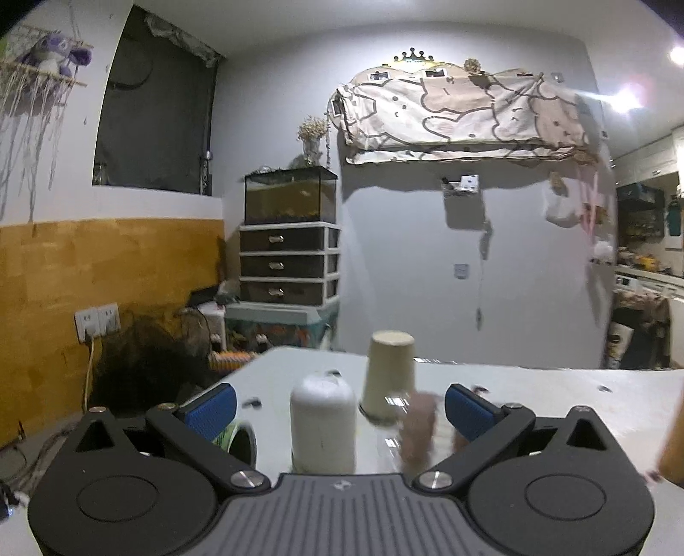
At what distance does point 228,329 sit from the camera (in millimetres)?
1081

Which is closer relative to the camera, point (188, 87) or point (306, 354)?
point (306, 354)

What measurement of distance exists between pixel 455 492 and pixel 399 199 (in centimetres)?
116.3

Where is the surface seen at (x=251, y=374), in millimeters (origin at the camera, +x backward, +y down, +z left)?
(-540, 110, 157)

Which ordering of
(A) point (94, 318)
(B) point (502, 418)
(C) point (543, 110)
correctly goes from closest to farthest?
(B) point (502, 418), (A) point (94, 318), (C) point (543, 110)

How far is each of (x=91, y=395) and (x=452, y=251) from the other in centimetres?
127.0

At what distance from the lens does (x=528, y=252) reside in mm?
1008

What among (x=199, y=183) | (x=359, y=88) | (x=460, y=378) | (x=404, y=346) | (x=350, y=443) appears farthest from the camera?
(x=199, y=183)

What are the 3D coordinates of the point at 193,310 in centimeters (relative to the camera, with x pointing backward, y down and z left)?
(-108.3, -0.8, 54.1)

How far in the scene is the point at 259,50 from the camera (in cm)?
113.0

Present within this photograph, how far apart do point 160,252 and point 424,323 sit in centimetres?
101.1

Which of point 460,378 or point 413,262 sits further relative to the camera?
point 413,262

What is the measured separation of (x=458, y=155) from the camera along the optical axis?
97.6cm

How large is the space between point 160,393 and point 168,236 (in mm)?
602

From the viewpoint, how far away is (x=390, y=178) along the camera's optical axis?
1102 mm

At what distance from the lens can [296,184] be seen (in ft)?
3.427

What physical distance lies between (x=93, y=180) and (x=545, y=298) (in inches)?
63.38

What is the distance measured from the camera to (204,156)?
4.107 ft

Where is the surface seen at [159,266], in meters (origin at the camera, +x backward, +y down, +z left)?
(-0.999, -0.164, 0.645)

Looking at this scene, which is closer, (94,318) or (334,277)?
(94,318)

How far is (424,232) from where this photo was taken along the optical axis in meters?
1.113

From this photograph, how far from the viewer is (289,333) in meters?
1.024

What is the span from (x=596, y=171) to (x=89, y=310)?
177.5cm
